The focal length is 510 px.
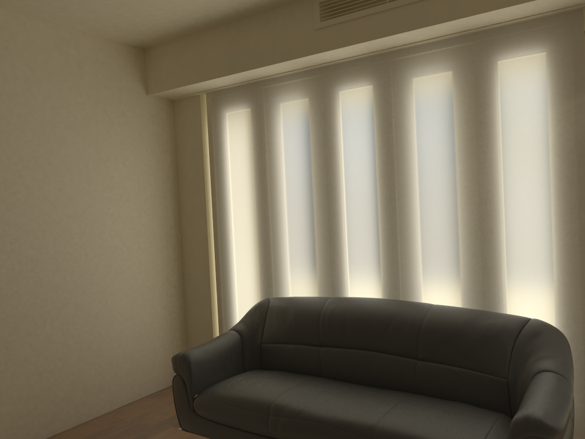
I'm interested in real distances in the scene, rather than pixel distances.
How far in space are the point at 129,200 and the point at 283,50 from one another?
1.80 metres

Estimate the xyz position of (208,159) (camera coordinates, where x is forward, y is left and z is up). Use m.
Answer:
(4.57, 0.76, 0.54)

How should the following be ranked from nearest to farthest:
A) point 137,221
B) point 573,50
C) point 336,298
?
point 573,50 < point 336,298 < point 137,221

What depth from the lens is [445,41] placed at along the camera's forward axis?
128 inches

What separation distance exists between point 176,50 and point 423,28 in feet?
6.96

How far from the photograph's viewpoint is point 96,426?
12.4 ft

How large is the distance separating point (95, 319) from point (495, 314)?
2.92 m

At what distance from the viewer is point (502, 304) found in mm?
3139

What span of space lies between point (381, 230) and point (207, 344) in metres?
1.45

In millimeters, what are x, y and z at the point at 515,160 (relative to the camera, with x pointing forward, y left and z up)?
(3054, -1341, 353)

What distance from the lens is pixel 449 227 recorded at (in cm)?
330

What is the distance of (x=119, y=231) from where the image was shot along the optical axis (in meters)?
4.18

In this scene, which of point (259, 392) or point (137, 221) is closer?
point (259, 392)

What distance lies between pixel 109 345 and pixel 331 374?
73.9 inches

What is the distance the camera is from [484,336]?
9.33 ft

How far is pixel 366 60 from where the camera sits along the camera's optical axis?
140 inches

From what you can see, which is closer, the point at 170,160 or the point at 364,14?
the point at 364,14

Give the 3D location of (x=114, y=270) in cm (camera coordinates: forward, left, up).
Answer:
(413, 145, -41)

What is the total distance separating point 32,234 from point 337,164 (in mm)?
2231

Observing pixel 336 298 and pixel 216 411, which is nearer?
pixel 216 411

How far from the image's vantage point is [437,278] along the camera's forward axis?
3.36 meters

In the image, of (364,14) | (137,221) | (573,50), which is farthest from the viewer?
(137,221)

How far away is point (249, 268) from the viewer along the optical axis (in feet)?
14.0
